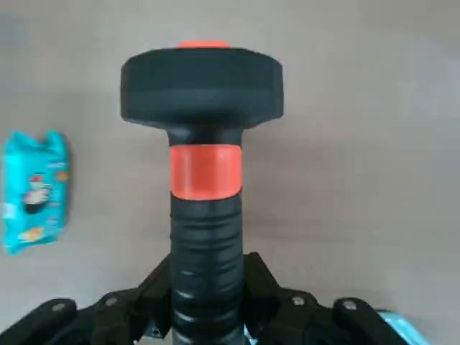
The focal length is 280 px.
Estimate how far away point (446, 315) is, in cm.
40.0
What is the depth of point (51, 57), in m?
0.29
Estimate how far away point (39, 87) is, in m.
0.29
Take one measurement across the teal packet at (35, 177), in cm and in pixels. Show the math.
Physical size: about 11.3 cm
Endpoints: (35, 139), (35, 244)
Size in pixels = 244 - 139 = 105 px
